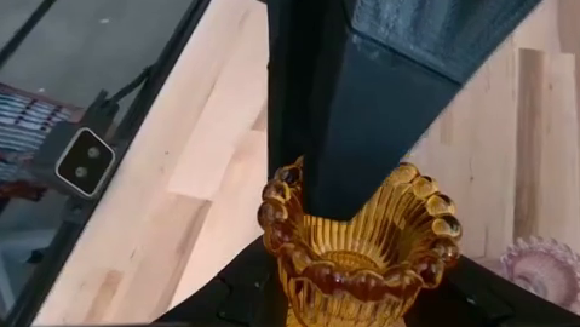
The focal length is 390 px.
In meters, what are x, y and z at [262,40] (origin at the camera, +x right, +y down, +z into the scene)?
(-0.028, -0.124, 0.404)

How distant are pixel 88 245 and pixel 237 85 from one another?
0.616 feet

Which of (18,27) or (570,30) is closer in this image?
(570,30)

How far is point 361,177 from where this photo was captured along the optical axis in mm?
78

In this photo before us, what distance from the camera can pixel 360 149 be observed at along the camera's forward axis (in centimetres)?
7.5

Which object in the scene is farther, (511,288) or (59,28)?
(59,28)

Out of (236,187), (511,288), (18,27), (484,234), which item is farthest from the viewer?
(18,27)

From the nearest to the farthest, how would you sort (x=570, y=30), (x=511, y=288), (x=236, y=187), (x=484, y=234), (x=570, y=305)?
1. (x=511, y=288)
2. (x=570, y=305)
3. (x=484, y=234)
4. (x=236, y=187)
5. (x=570, y=30)

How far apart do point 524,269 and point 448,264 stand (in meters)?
0.125

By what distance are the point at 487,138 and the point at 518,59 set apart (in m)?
0.092

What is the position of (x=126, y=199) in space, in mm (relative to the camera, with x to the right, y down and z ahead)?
(-136, 30, 333)

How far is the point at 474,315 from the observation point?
0.200 ft

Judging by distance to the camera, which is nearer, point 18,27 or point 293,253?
point 293,253

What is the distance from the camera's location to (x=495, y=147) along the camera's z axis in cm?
30.2

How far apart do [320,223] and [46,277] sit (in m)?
0.299

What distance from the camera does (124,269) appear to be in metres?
0.301

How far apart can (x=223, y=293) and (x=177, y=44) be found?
0.398 meters

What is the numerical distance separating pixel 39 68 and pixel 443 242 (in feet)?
6.147

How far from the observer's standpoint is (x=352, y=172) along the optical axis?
0.256 feet

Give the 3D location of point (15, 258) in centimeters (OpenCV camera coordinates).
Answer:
(-69.6, 24.2, 101.7)

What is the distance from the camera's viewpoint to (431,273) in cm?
7.3

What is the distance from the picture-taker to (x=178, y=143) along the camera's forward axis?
0.354m

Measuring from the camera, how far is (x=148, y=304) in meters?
0.284
